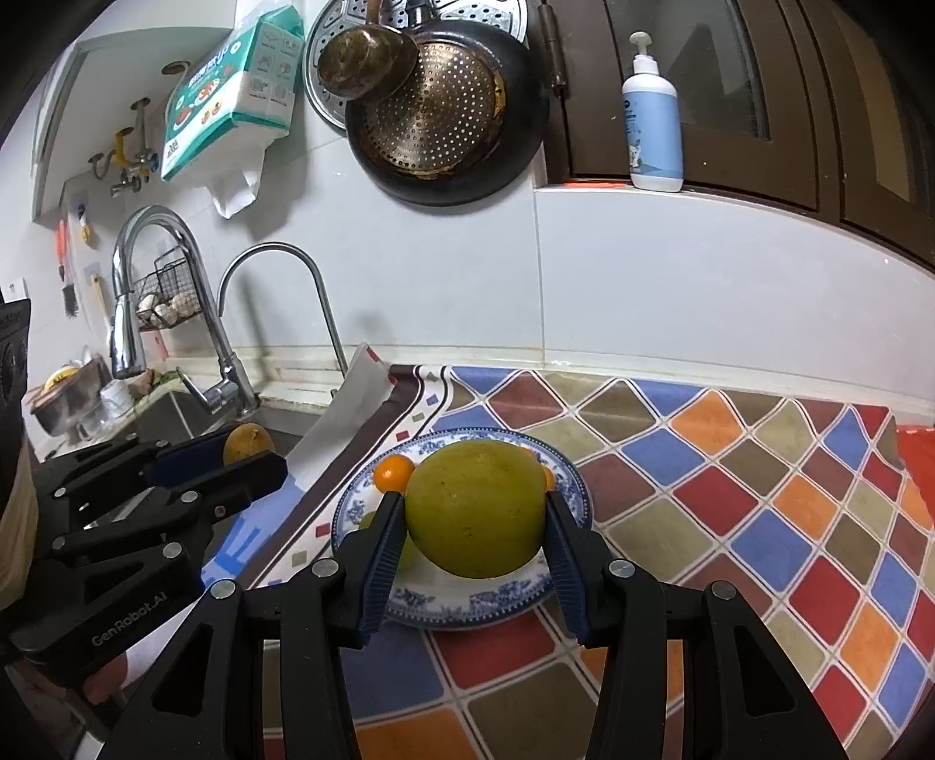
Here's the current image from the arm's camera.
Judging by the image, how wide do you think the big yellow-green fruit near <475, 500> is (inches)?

About 1.7 inches.

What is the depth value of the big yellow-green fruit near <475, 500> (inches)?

About 4.0 inches.

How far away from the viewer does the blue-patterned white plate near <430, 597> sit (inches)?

About 8.9 inches.

